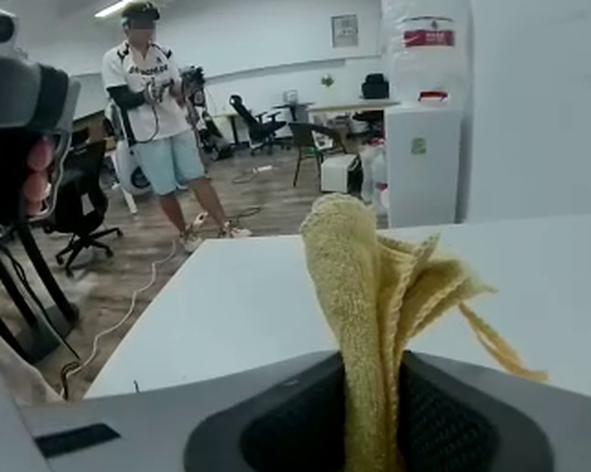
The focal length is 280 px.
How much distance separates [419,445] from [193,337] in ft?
0.697

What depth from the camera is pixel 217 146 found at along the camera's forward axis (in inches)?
180.25

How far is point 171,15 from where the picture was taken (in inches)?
170.01

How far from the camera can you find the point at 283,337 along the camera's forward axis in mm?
227

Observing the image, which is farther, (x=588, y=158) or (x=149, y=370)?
(x=588, y=158)

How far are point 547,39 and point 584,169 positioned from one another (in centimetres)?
29.0

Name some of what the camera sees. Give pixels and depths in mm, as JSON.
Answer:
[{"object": "folded yellow terry cloth", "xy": [367, 298], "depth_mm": 97}]

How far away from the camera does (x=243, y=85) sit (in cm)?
476.2

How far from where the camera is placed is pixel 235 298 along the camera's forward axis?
0.281m

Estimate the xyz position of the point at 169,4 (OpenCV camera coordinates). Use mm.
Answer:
(-2613, -4090, 4216)

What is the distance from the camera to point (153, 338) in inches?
9.89

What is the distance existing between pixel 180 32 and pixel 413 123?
5.527 metres

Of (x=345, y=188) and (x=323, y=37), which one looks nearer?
(x=345, y=188)

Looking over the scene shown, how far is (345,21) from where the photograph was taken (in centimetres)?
390.3

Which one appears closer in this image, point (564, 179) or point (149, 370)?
point (149, 370)

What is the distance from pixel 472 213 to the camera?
0.866 metres

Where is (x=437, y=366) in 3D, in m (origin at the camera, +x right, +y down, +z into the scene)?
(0.045, 0.046, 0.081)

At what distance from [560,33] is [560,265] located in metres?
0.465
